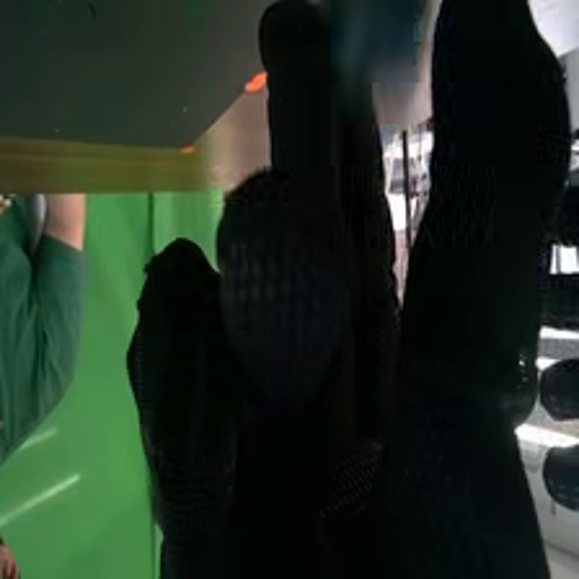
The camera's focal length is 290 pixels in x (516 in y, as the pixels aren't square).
Say the depth of the point at (58, 182).
Answer:
The point at (58, 182) appears at a camera distance of 11.4 inches.
How far from the camera would you say the point at (86, 533) is?
Answer:
In this image, the depth of the point at (86, 533) is roughly 40.4 inches.
Can you tell how far the point at (16, 301) is from the camera?
Answer:
In camera coordinates, the point at (16, 301) has a depth of 26.2 inches.
